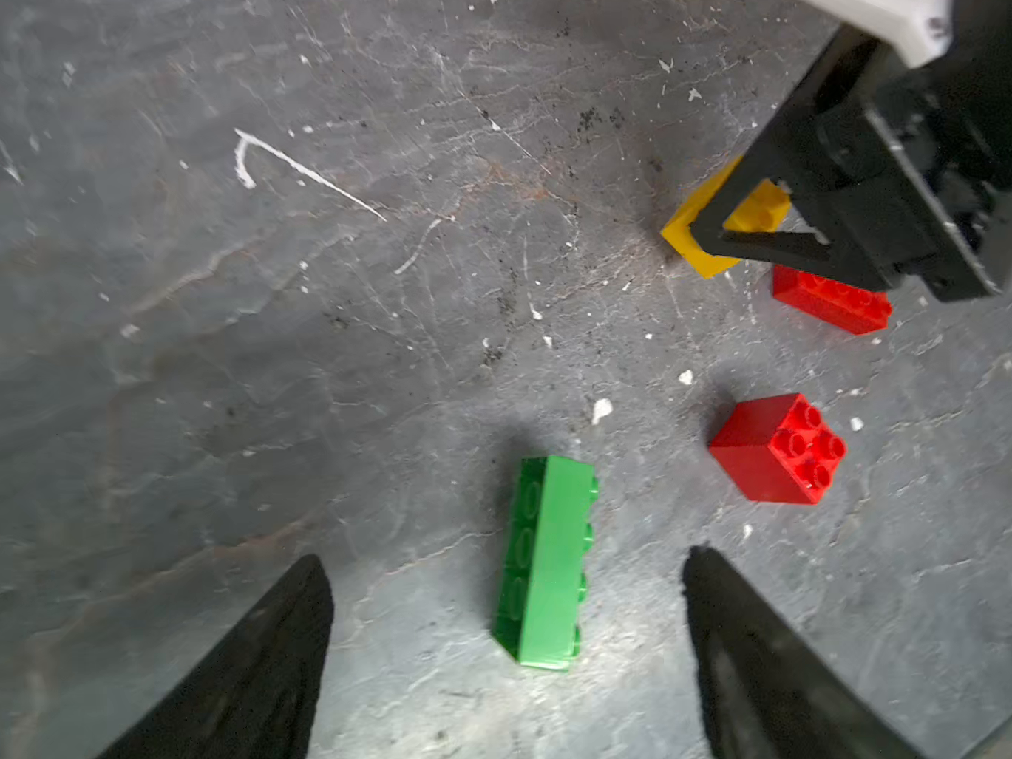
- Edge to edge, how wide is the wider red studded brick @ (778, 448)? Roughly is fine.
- roughly 5 centimeters
